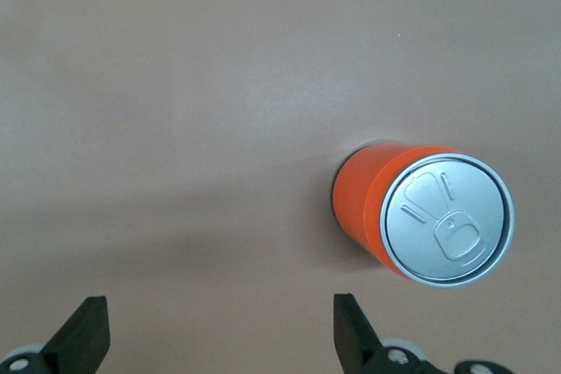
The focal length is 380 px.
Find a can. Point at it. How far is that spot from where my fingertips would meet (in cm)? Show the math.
Where the fingertips would meet: at (221, 300), depth: about 16.4 cm
Can: at (429, 209), depth: about 46.1 cm
Ahead = object depth - fingertip depth = 46.1 - 16.4 = 29.7 cm
Right of the fingertips: about 23.2 cm
Down from the fingertips: about -0.1 cm
Distance = sqrt(ahead^2 + right^2 + down^2) = sqrt(29.7^2 + 23.2^2 + (-0.1)^2) = 37.7 cm
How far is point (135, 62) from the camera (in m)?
0.633
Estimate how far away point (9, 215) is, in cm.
64.5
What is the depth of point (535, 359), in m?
0.674
